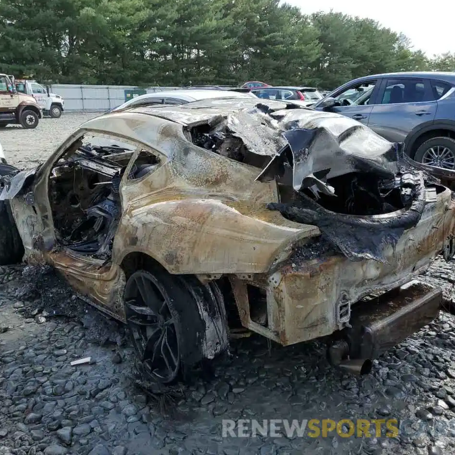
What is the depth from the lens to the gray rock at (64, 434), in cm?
238.7
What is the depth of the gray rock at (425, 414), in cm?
247.5
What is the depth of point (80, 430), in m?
2.42
